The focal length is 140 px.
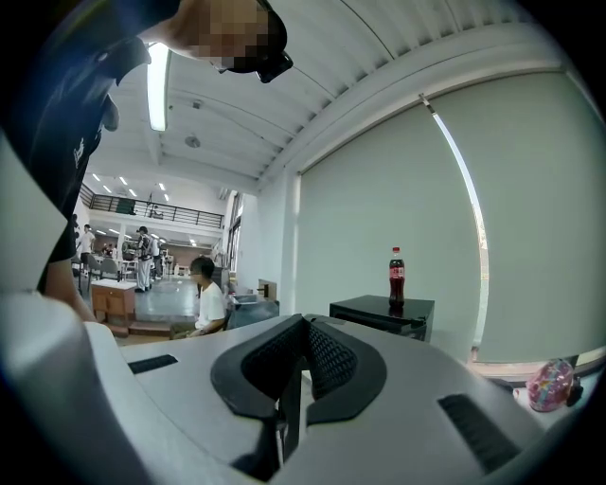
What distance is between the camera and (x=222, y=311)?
1180 millimetres

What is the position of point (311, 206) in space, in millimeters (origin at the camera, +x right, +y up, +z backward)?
(74, 459, -1681)

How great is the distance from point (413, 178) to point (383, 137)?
52.7cm

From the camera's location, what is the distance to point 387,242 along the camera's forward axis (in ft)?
3.107

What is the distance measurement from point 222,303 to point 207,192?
6042 mm

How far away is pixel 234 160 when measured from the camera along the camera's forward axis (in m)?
2.106

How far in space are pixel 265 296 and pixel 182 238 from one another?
5346mm

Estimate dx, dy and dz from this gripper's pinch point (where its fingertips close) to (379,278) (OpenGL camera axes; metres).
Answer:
(0.550, -0.194, -0.856)

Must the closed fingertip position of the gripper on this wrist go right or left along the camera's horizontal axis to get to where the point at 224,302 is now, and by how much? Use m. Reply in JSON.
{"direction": "left", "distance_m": 0.784}

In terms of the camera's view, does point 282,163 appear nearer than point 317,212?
No

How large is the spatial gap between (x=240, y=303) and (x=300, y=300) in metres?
0.665

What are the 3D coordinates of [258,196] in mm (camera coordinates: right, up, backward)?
(-910, 948, -2687)

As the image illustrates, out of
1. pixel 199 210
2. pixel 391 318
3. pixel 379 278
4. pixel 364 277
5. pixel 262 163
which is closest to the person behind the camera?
pixel 391 318

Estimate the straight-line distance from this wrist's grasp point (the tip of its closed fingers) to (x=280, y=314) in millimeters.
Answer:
1653

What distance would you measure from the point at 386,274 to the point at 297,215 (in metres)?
1.303

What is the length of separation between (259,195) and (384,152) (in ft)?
7.442

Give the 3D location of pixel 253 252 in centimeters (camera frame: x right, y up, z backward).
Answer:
(-91.7, -14.6, -245.7)

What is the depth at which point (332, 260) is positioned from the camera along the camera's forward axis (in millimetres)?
1325

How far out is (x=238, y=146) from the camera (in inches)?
70.64

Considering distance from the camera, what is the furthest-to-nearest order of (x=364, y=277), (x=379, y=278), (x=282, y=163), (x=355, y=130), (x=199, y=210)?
(x=199, y=210) → (x=282, y=163) → (x=355, y=130) → (x=364, y=277) → (x=379, y=278)

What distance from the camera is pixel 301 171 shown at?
76.10 inches

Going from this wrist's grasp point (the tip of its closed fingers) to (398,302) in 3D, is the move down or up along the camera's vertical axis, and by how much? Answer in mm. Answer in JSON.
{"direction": "down", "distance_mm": 176}

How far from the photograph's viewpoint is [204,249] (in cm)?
523.5

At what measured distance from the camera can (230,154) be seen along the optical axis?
6.425 feet

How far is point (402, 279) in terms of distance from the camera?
1.602 feet

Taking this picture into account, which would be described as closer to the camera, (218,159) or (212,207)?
(218,159)

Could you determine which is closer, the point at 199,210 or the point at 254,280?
the point at 254,280
